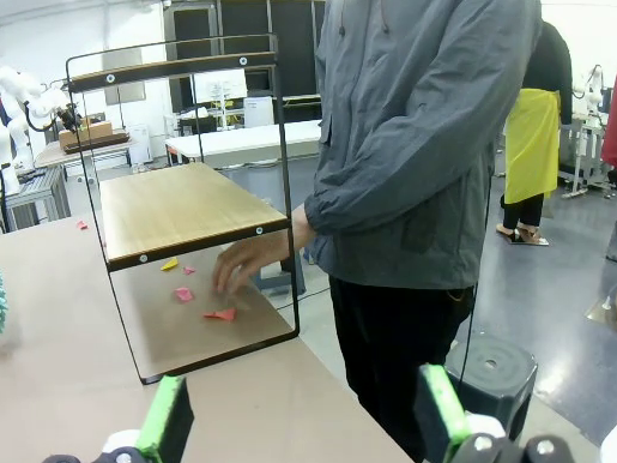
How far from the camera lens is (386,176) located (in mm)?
476

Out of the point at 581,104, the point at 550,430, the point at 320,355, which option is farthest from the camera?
the point at 581,104

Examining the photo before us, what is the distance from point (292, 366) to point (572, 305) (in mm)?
2132

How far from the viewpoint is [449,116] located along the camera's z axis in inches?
17.69

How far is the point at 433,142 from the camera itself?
453 mm

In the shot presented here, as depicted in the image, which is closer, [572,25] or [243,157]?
[243,157]

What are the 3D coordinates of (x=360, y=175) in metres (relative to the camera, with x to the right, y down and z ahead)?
(0.061, -0.066, 0.502)

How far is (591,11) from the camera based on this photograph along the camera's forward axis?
4248 mm

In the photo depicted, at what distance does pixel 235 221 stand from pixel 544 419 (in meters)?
1.466

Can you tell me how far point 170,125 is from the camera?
573.4cm

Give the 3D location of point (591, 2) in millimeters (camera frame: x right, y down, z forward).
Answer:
(3659, -2985, 4148)

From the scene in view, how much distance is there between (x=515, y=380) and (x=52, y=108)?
2491 mm

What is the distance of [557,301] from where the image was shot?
2081 mm

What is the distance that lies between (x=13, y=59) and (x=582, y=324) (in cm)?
654.9

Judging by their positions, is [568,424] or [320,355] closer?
[568,424]

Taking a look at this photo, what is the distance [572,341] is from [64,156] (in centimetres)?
282.1

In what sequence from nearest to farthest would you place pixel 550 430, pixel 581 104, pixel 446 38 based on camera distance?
pixel 446 38, pixel 550 430, pixel 581 104

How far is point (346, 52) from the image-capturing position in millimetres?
611

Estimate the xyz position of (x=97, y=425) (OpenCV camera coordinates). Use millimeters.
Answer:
(-226, 206, 392)

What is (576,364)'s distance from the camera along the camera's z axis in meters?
1.588

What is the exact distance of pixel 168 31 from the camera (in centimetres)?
555.8

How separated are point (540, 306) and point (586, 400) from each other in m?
0.731

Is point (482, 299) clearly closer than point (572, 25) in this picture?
Yes
